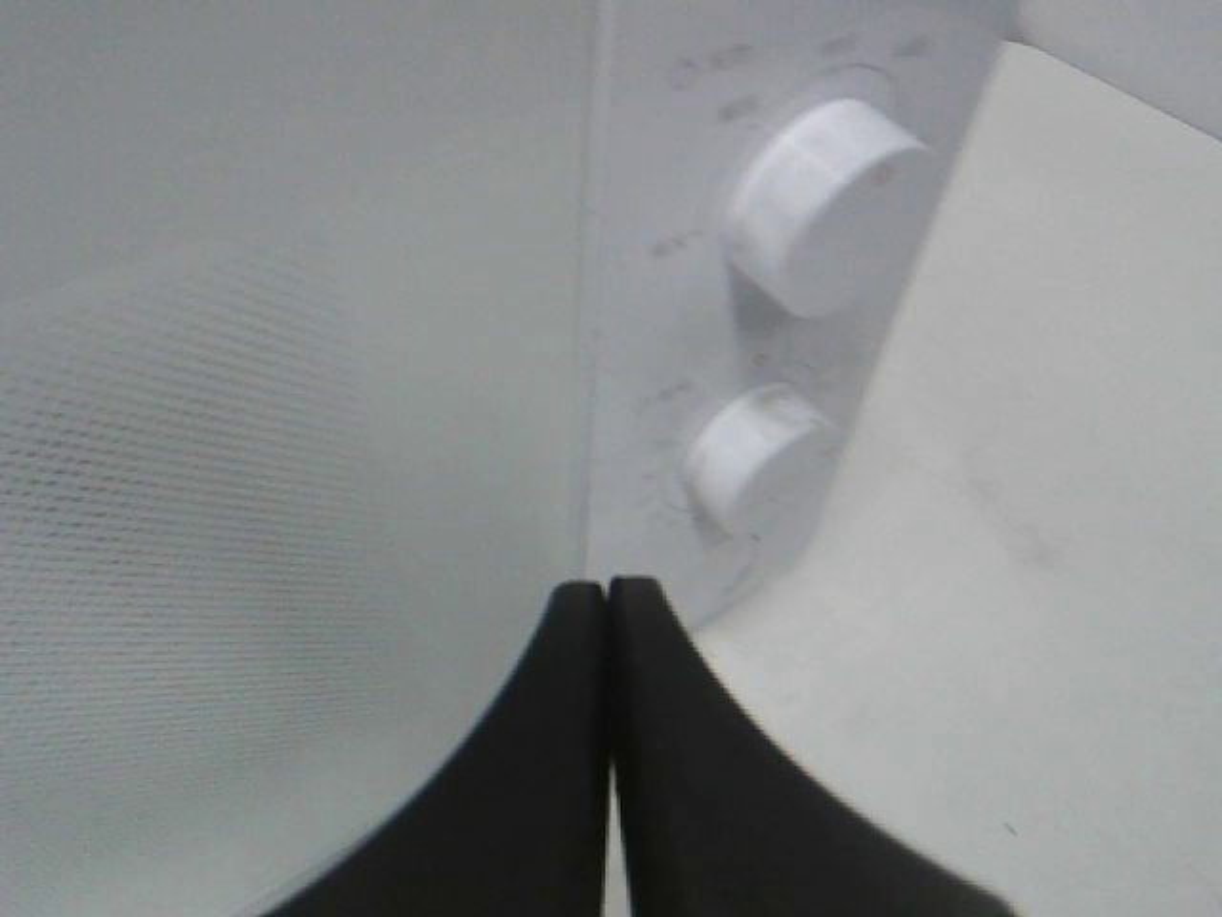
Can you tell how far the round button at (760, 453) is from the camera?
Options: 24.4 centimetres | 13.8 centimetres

24.4 centimetres

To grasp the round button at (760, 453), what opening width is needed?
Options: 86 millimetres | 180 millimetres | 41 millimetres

41 millimetres

